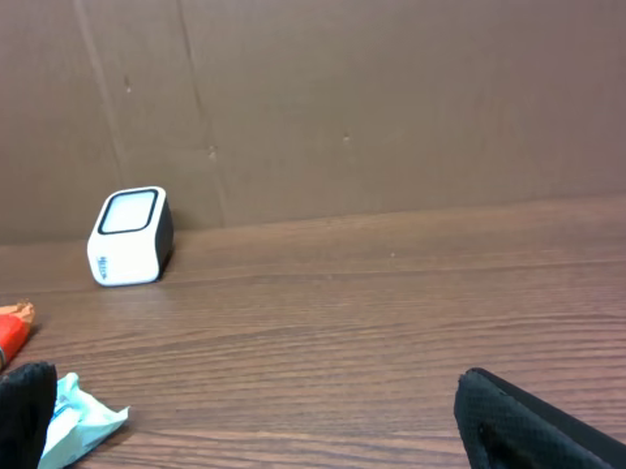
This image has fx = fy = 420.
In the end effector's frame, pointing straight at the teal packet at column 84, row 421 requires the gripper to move down.
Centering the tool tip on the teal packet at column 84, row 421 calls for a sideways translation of 12.4 cm left.
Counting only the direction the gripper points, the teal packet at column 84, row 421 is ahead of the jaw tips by 14.5 cm.
